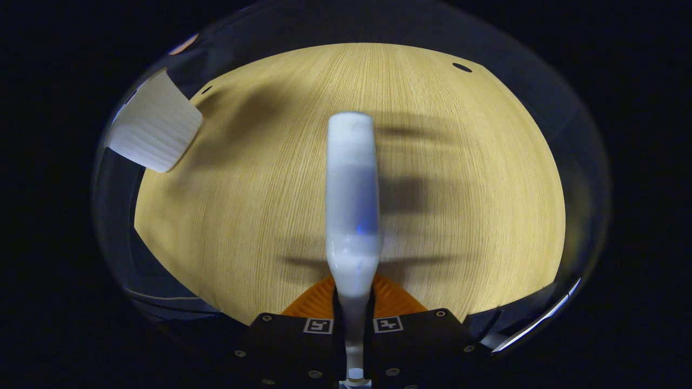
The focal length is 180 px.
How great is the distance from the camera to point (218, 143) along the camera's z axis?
0.225m

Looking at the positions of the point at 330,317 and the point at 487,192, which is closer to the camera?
the point at 330,317

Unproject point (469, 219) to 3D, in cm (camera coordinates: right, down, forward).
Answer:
(12.5, 0.9, 14.2)

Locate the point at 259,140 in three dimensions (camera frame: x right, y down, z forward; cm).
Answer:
(-11.0, -10.9, 20.5)

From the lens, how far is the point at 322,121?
0.634 ft

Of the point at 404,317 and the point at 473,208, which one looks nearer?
the point at 404,317

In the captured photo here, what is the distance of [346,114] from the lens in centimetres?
11.0

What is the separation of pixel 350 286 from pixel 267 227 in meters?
0.121

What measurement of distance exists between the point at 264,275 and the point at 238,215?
8.6 centimetres

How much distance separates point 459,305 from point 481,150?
196 millimetres

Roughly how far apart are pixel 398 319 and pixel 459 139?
0.208 metres

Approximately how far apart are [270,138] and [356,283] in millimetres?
216

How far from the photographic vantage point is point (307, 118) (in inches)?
7.84

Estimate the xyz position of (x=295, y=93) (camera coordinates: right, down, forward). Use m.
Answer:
(-0.073, -0.211, 0.217)

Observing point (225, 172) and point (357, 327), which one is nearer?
point (357, 327)

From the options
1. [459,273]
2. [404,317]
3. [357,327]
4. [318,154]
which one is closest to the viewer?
[404,317]

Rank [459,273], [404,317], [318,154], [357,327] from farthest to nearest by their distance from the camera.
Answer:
[318,154], [459,273], [357,327], [404,317]

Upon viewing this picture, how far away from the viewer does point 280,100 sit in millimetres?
219

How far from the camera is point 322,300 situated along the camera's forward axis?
0.096m

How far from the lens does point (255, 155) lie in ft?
0.657

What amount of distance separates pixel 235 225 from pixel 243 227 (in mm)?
14

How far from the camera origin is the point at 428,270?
14.2cm

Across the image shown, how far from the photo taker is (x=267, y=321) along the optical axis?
2.60 inches
